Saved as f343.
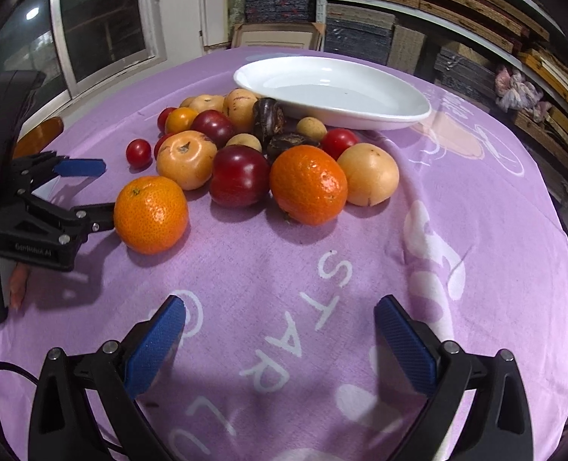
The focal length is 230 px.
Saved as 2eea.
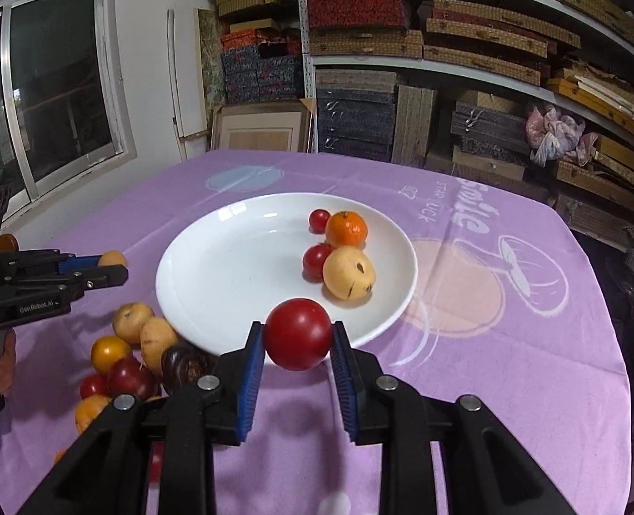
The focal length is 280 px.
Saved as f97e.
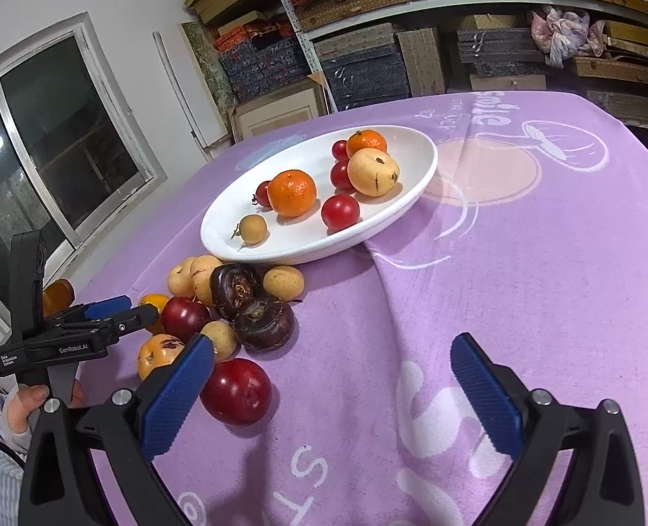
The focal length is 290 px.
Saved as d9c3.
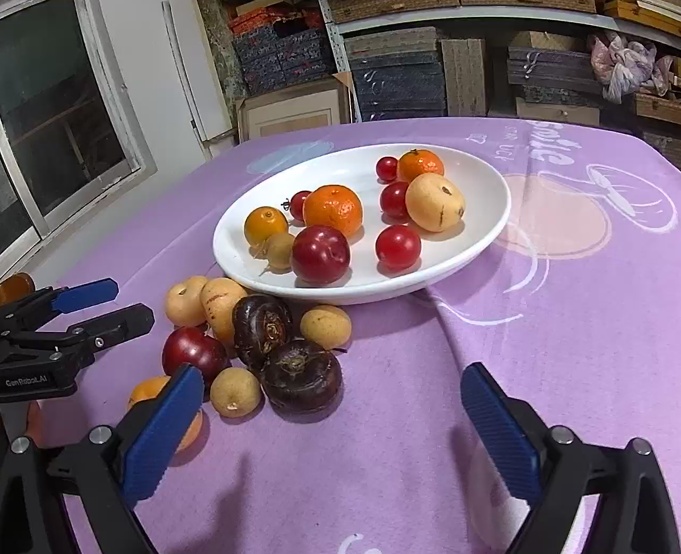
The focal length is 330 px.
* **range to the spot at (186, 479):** 14.0 centimeters.
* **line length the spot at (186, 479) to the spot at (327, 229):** 17.8 centimeters.
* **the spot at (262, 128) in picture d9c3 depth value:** 147.0 centimeters.
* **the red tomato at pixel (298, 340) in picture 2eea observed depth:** 10.9 centimeters.
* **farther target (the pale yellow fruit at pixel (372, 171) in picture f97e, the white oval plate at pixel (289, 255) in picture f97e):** The pale yellow fruit.
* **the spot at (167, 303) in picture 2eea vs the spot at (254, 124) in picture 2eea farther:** The spot at (254, 124) in picture 2eea.
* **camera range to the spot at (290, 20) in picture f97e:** 103.3 centimeters.
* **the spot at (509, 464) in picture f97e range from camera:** 8.5 centimeters.
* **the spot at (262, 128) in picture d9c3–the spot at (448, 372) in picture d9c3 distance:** 159.2 centimeters.
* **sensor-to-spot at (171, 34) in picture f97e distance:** 108.0 centimeters.
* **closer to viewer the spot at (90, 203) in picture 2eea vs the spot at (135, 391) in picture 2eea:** The spot at (135, 391) in picture 2eea.
